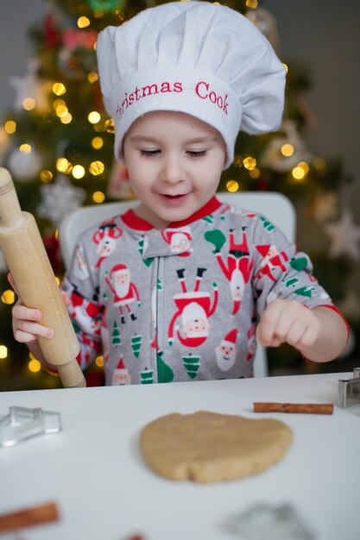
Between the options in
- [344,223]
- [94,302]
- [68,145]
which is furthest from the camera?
[344,223]

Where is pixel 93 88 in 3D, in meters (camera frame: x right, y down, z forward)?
(-0.30, -0.64, 2.12)

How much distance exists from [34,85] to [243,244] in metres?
1.56

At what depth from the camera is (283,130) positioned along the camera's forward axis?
2307mm

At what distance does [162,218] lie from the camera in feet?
3.34

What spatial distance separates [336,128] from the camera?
2850 mm

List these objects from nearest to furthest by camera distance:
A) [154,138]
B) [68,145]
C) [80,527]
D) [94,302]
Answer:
[80,527], [154,138], [94,302], [68,145]

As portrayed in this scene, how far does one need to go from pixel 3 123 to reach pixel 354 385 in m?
2.15

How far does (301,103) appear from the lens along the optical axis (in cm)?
260

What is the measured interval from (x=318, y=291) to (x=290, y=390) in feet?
0.91

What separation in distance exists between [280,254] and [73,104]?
143 centimetres

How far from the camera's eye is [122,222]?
42.9 inches

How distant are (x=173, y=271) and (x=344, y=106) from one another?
6.93ft

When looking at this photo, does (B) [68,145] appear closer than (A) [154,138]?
No

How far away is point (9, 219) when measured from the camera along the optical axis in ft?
1.89

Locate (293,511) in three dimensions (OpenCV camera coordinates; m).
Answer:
(0.08, 0.16, 0.41)

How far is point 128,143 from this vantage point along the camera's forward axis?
945mm

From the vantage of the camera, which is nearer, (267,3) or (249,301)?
(249,301)

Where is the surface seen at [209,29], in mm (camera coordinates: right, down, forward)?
(43, -355, 896)

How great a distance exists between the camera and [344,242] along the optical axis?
259 centimetres

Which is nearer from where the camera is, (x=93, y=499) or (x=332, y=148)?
(x=93, y=499)

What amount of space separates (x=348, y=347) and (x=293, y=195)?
2.14ft

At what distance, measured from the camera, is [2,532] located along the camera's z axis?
405 mm
